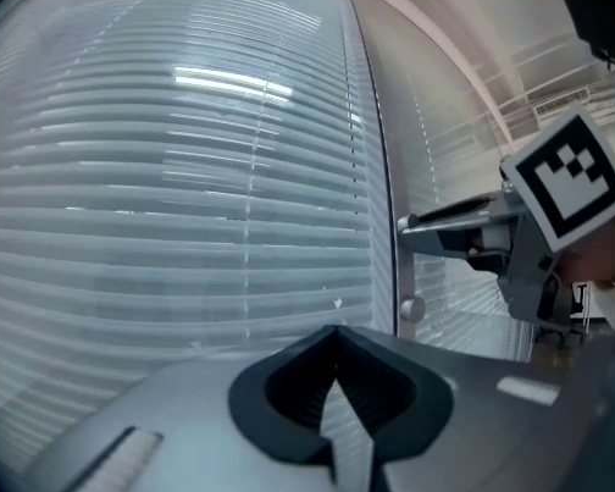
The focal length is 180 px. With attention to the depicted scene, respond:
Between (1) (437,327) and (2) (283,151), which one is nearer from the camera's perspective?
(2) (283,151)

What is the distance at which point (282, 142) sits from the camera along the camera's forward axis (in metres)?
0.153

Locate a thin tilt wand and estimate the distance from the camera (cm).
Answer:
(354, 111), 19.0 cm

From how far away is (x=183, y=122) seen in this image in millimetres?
119

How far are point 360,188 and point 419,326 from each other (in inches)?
7.59

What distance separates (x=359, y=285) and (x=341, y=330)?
8.7 cm

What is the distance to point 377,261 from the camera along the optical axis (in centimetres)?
18.5

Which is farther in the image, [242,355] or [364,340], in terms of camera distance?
[242,355]

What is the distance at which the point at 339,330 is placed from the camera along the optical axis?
0.321ft

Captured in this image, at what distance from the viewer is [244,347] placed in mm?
136

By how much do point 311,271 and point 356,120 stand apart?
0.185 metres

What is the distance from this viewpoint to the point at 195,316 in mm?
114

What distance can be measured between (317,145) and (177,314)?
181mm

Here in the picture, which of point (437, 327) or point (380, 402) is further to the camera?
point (437, 327)

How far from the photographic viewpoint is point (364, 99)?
200mm

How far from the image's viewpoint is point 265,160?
146 mm

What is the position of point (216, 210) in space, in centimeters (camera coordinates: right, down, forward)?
(-6.6, -2.5, 12.7)

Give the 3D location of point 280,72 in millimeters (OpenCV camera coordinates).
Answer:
(-37, -188, 156)
